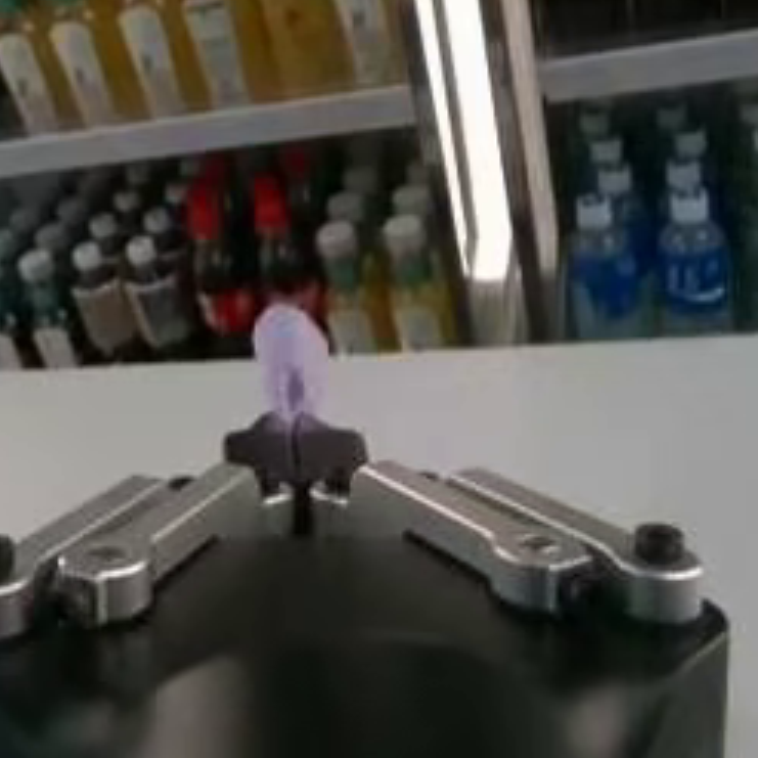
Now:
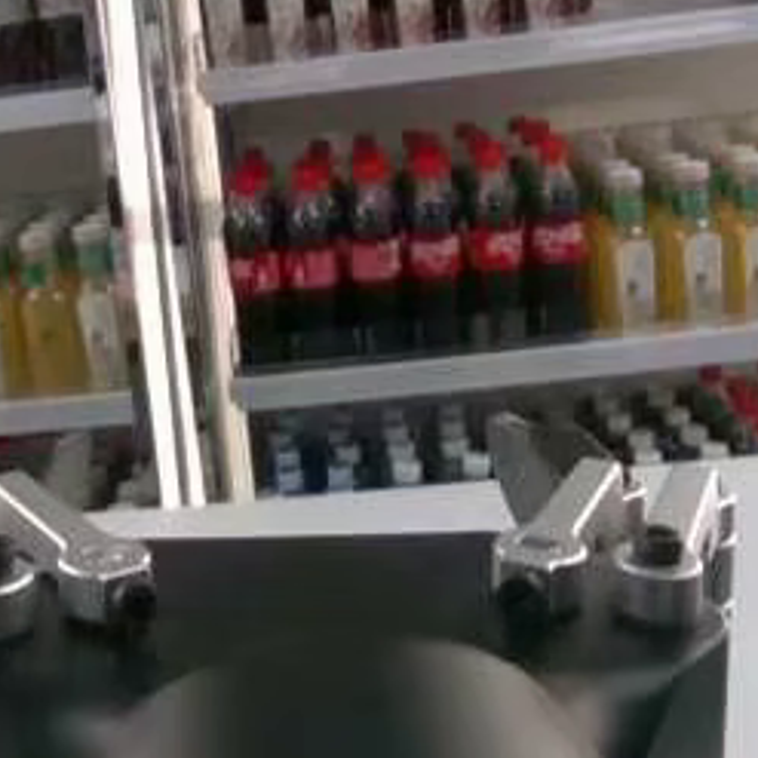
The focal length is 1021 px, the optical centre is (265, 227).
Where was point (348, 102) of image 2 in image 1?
out of view
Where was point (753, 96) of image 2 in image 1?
out of view
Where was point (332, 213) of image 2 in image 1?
out of view
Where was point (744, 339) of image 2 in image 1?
out of view
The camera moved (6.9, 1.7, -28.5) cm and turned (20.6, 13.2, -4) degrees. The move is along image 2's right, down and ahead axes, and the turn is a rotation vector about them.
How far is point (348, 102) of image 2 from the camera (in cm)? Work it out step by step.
In image 1: out of view, so can't triangulate
Depth by eye ≈ 148.9 cm
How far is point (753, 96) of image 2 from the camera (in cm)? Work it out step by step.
In image 1: out of view, so can't triangulate
Depth by eye ≈ 147.4 cm
